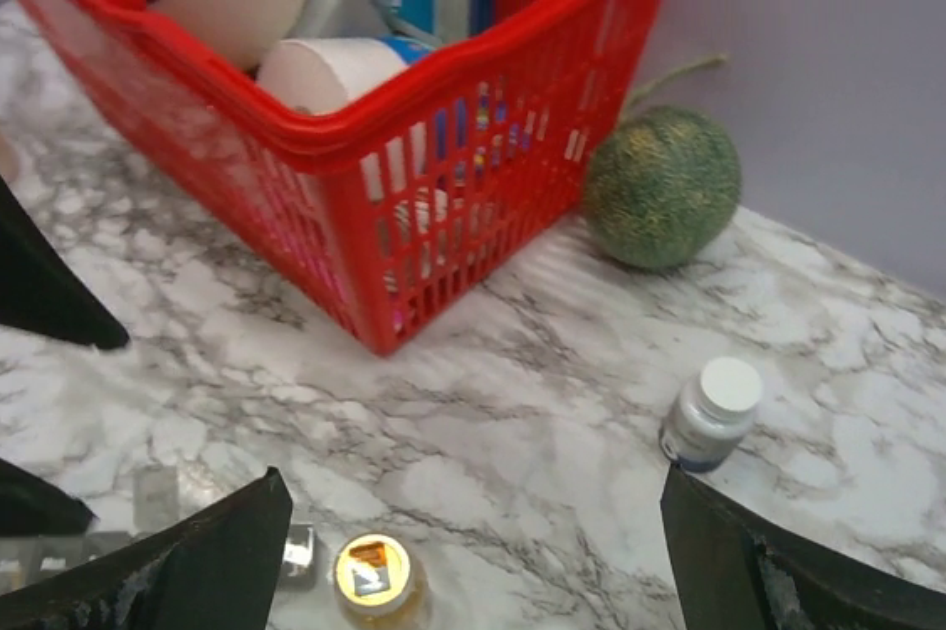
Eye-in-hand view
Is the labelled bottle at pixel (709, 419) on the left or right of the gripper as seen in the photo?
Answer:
The labelled bottle at pixel (709, 419)? right.
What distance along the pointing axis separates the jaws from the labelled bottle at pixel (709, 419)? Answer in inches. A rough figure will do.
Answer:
Approx. 7 in.
